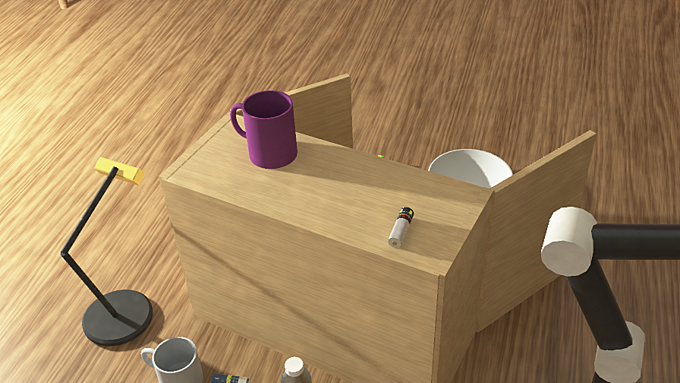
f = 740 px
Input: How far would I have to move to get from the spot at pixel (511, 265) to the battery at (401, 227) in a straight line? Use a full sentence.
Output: As the crow flies, the spot at pixel (511, 265) to the battery at (401, 227) is 0.35m.
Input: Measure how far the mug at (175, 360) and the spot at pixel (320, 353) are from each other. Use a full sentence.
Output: The straight-line distance between the mug at (175, 360) and the spot at pixel (320, 353) is 0.28m.
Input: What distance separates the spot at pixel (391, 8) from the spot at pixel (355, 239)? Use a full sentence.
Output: The spot at pixel (355, 239) lies at a distance from the spot at pixel (391, 8) of about 1.47m.
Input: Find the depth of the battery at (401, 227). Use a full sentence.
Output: The estimated depth of the battery at (401, 227) from the camera is 1.11m.
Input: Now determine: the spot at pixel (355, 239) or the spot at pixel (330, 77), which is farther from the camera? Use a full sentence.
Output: Between the spot at pixel (330, 77) and the spot at pixel (355, 239), the one that lies farther from the camera is the spot at pixel (330, 77).
